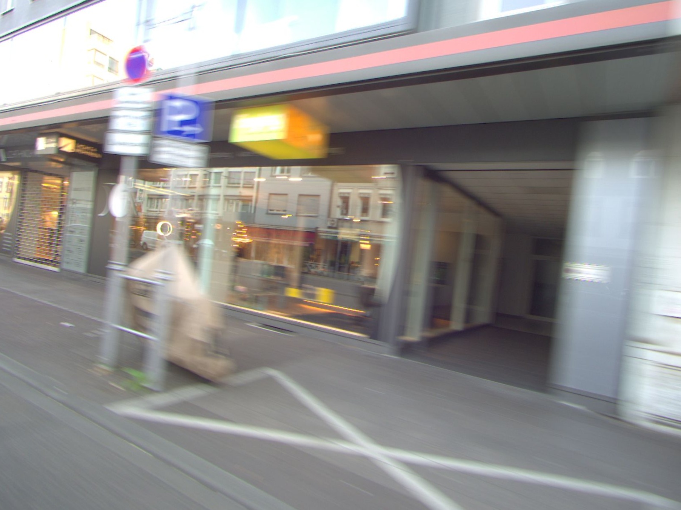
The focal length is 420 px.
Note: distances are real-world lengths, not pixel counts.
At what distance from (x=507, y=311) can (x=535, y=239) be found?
274 cm

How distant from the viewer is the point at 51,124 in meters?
9.55

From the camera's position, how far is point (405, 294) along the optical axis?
652 cm

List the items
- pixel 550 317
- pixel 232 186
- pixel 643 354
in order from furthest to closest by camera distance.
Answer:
pixel 550 317 → pixel 232 186 → pixel 643 354

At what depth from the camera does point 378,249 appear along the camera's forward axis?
13168 millimetres

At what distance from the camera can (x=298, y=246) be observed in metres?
15.2

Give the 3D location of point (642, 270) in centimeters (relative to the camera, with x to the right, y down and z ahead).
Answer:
(354, 18, 477)

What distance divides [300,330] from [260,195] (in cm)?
690

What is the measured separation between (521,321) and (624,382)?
1058cm

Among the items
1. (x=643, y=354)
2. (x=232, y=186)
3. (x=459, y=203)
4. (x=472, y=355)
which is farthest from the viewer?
(x=459, y=203)

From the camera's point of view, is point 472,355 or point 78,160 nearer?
point 472,355

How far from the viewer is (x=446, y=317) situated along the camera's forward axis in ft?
38.5

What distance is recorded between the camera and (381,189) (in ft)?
31.6

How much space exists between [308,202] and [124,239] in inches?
216

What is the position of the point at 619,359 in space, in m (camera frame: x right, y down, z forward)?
(3.28, 1.19, 4.77)

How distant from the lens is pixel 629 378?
15.5 feet

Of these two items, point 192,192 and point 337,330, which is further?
point 192,192

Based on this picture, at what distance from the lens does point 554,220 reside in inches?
425

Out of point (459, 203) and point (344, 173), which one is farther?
point (459, 203)

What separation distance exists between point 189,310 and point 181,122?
5.90 feet

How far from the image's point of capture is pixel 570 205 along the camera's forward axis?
28.3ft

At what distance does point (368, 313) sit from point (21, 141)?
421 inches

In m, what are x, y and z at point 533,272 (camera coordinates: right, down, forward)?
(7.10, 0.62, 15.12)
